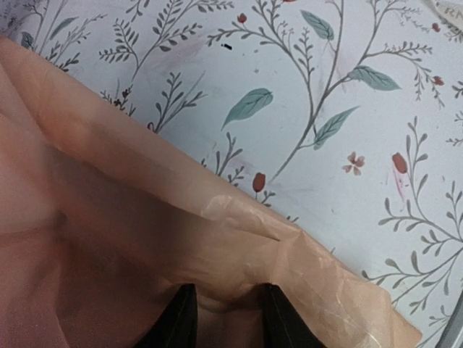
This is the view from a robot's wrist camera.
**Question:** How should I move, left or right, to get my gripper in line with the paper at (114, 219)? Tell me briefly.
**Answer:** Left, as far as I can tell.

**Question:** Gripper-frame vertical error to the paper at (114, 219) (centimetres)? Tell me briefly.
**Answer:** Around 2.3 cm up, I think.

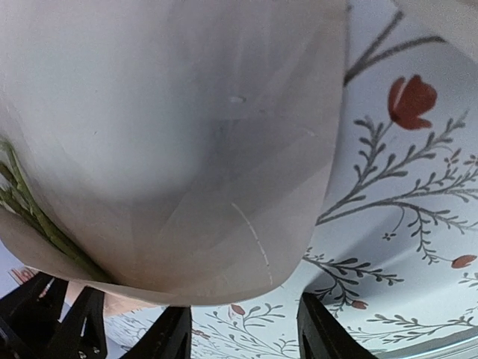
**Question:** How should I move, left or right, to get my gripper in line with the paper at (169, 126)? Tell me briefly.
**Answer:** Left, as far as I can tell.

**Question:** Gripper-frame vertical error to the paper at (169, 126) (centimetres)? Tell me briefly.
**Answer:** Around 7.1 cm up, I think.

